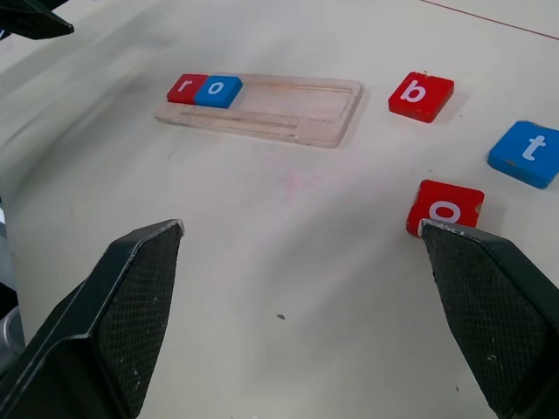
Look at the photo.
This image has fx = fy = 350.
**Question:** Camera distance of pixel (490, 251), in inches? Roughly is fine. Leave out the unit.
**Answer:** 3

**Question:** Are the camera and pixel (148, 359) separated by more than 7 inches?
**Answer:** no

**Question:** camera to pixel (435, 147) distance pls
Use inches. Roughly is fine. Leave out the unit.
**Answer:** 8

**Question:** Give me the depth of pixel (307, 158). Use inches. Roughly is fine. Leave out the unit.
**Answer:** 9

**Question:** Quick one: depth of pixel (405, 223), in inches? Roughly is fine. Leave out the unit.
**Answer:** 7

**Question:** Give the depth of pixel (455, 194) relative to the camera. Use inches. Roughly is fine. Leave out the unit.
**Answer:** 7

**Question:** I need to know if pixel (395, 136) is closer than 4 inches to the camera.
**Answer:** no

